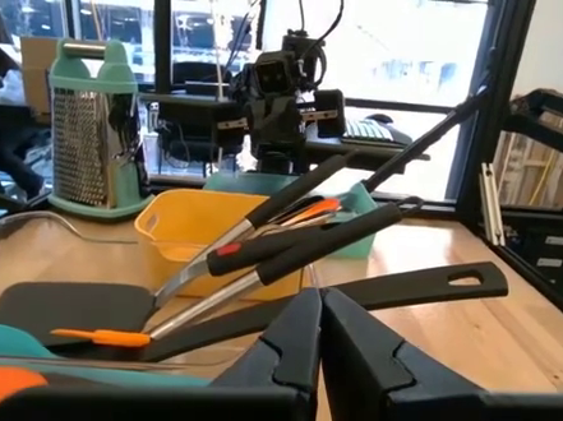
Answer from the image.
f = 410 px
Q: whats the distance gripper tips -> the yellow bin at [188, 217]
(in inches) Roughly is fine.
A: 17 inches.
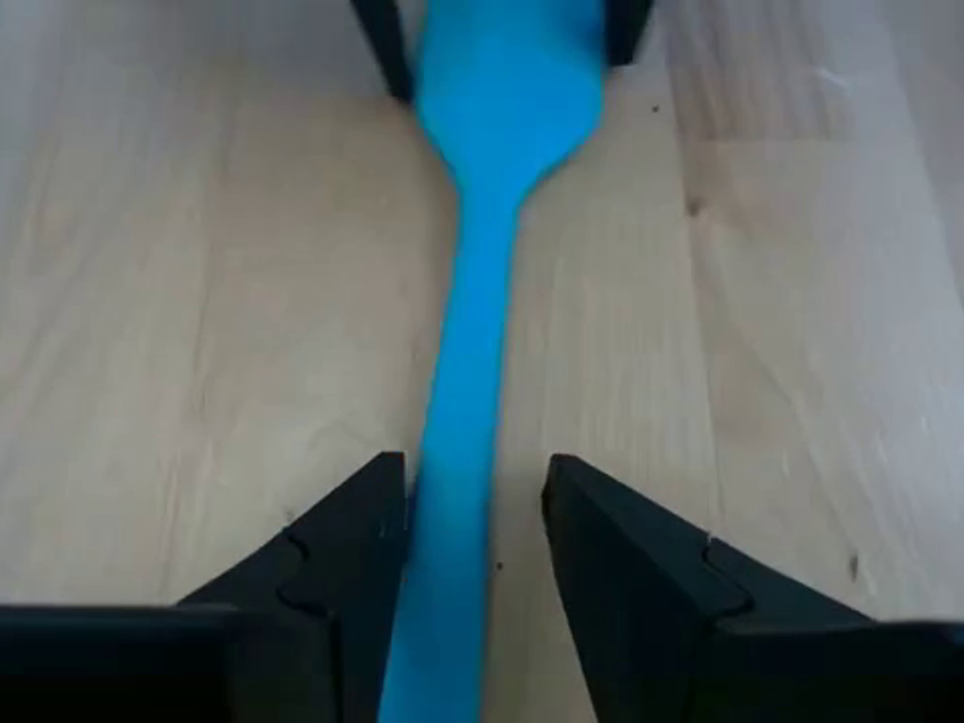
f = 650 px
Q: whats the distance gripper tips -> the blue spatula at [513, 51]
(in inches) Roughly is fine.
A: 4 inches.
